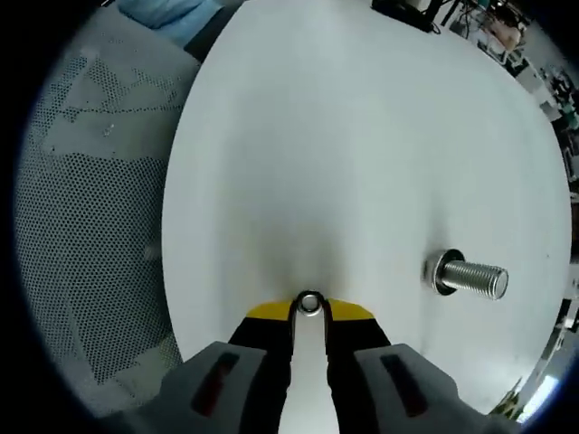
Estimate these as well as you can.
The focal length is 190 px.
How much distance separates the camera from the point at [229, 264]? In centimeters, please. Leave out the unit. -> 12.4
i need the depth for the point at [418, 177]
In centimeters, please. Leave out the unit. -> 13.0
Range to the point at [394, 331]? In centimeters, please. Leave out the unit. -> 11.9
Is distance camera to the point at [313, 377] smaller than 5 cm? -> No.
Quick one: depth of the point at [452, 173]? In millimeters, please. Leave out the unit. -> 130
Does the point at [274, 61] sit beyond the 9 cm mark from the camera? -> Yes.
